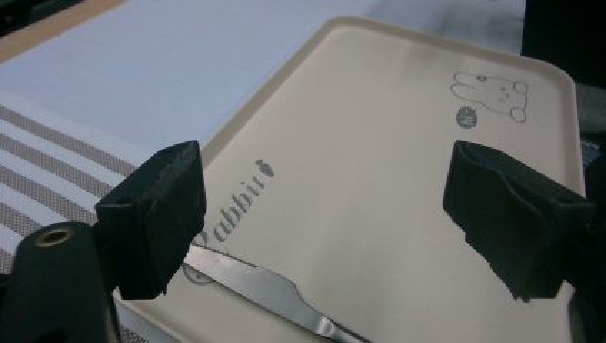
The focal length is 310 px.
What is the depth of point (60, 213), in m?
0.216
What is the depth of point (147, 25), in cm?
39.2
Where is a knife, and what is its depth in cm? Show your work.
Location: (265, 285)
Edges: (272, 312), (286, 279)
Size in the image = sqrt((286 - 272)^2 + (312 - 279)^2) = 36 px
Real size: about 2.0 cm
Depth = focal length * real size / size in the image = 310 * 2.0 / 36 = 17.2 cm
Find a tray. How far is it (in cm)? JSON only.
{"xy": [372, 143], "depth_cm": 26.6}
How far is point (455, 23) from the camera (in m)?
0.417
